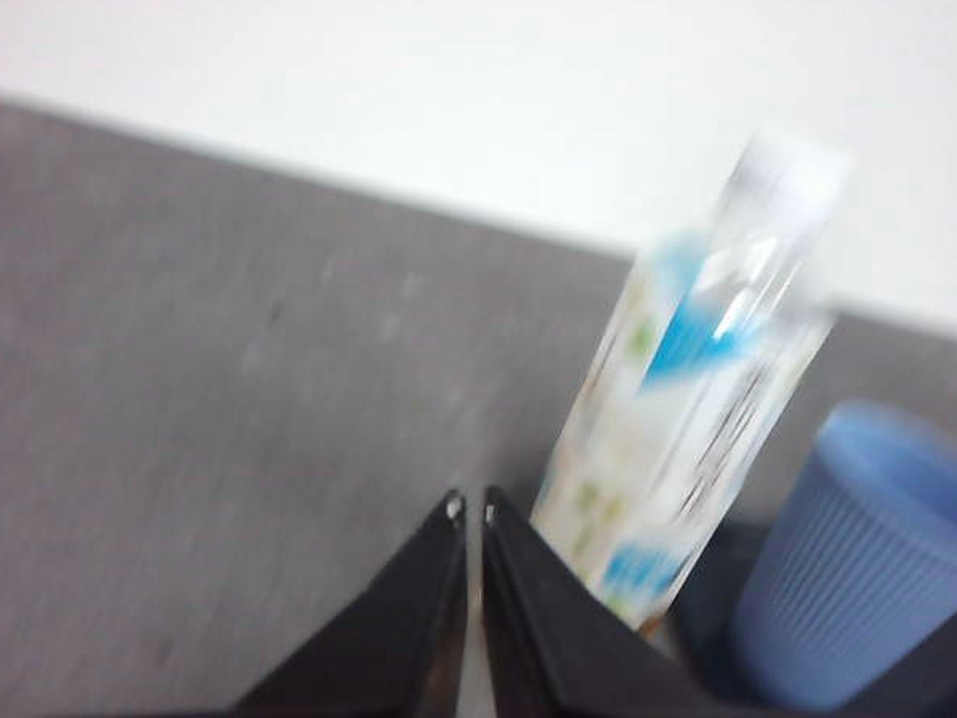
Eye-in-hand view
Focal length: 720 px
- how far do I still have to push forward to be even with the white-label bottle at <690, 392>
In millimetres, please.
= 96
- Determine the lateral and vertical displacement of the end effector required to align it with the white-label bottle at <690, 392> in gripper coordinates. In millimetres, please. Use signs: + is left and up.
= -65, -22
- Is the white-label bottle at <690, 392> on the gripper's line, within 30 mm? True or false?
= false
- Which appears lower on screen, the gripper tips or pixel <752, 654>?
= pixel <752, 654>
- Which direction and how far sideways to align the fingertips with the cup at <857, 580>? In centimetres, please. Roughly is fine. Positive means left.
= -15
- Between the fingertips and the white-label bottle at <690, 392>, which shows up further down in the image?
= the fingertips
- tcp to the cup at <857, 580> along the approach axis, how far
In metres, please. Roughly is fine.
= 0.13
